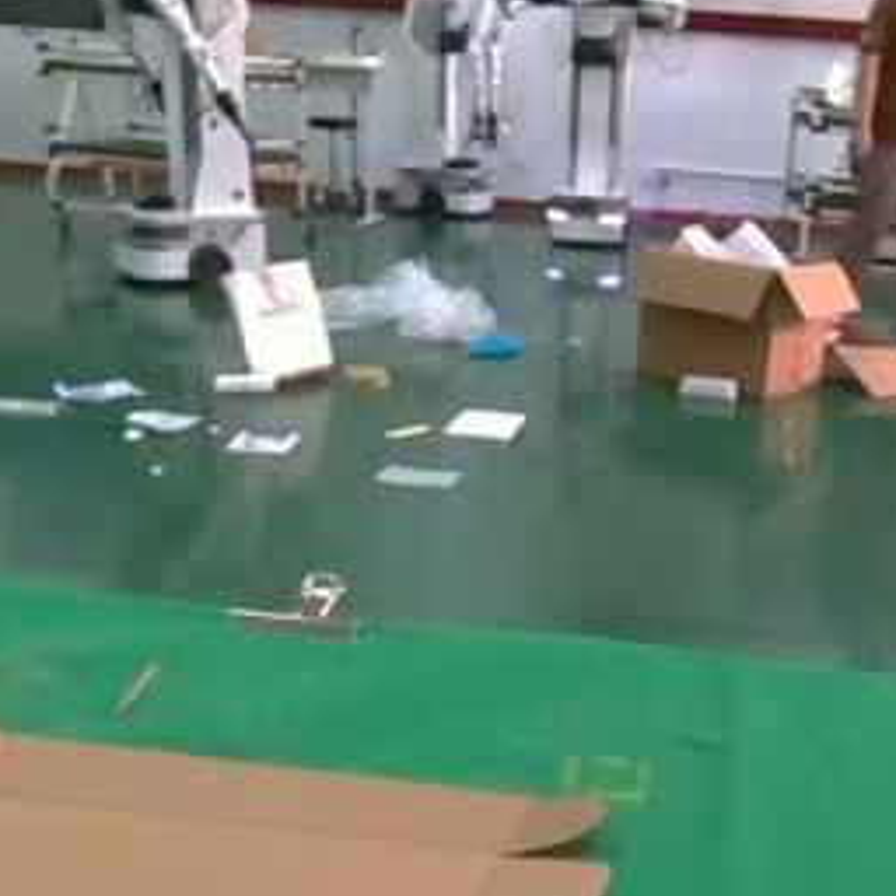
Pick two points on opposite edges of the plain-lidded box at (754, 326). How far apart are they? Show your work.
True span ≈ 58.9 cm
Edges: (643, 317), (827, 333)
Span in the image = √((827 - 643)² + (333 - 317)²) = 185 px
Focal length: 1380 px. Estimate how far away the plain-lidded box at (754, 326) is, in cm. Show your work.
Depth = focal length · true span / span in the image = 1380 · 58.9 / 185 = 439.4 cm
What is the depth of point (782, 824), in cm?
60.0
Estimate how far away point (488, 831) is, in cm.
56.9
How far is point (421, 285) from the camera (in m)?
5.043
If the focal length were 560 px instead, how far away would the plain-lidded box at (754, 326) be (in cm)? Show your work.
Depth = focal length · true span / span in the image = 560 · 58.9 / 185 = 178.3 cm
